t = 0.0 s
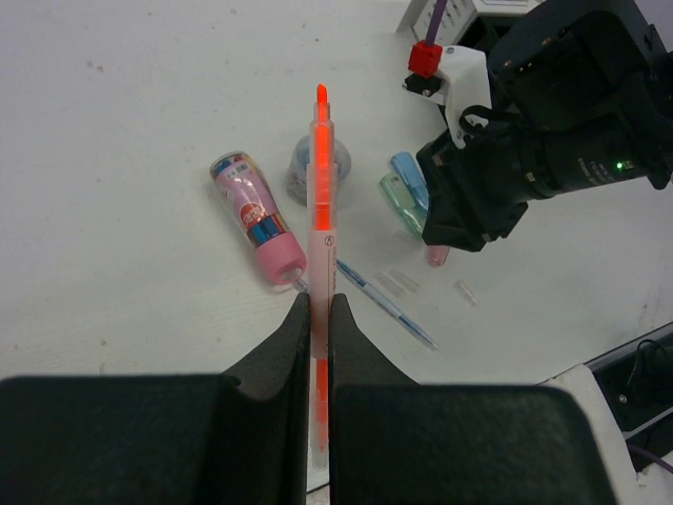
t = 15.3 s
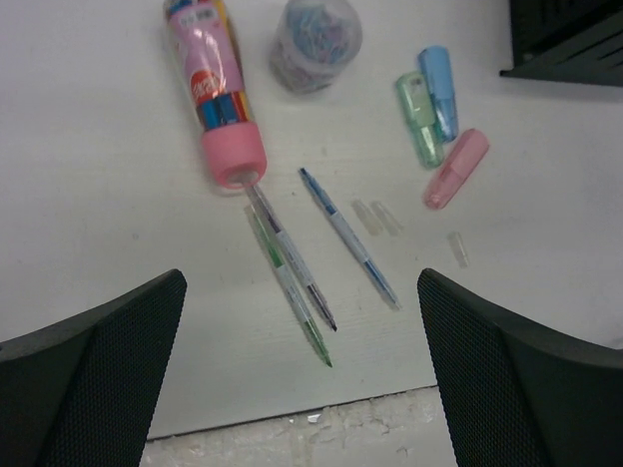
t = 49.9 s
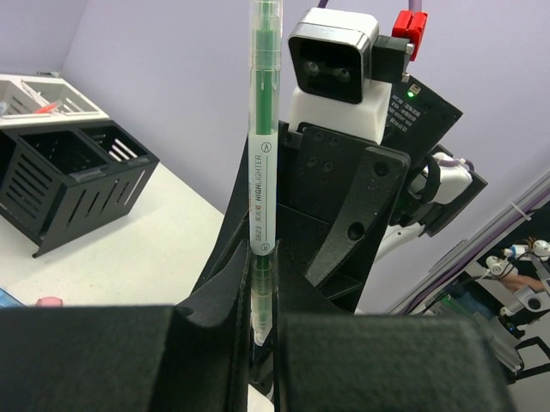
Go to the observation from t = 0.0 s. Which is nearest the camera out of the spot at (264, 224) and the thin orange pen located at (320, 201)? thin orange pen located at (320, 201)
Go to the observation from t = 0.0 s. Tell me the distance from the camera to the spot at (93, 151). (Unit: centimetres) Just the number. 39.4
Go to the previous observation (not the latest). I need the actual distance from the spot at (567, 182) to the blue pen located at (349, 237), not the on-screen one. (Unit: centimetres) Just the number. 25.1
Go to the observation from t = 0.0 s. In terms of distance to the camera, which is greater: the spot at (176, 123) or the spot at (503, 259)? spot at (503, 259)
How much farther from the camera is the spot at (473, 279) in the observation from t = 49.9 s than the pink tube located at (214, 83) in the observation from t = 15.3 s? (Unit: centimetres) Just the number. 50.1
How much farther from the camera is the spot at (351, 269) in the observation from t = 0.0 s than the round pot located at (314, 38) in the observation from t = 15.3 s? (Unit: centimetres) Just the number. 15.8
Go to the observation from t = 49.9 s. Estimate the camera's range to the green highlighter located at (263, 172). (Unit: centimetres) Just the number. 12.1
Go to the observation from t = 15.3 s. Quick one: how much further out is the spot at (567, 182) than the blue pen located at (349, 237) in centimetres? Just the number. 7.2
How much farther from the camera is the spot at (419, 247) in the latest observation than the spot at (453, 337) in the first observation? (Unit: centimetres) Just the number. 31.9
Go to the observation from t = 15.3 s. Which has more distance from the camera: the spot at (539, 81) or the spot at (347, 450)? spot at (539, 81)
